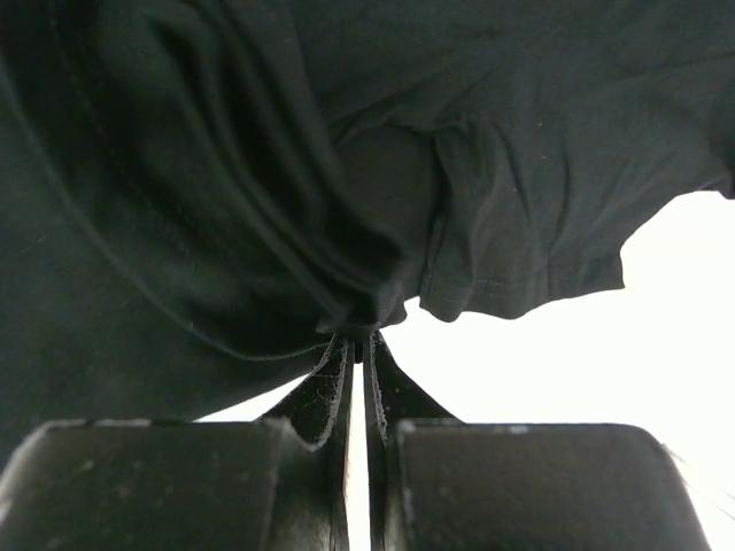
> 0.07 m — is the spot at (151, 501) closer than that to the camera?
yes
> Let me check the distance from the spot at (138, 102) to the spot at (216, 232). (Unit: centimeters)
4.3 cm
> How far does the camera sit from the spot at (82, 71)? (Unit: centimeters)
11.7 cm
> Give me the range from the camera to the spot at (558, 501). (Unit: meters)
0.030 m
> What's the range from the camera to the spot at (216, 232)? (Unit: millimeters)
144 mm
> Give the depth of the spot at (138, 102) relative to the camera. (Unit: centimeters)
12.3 cm
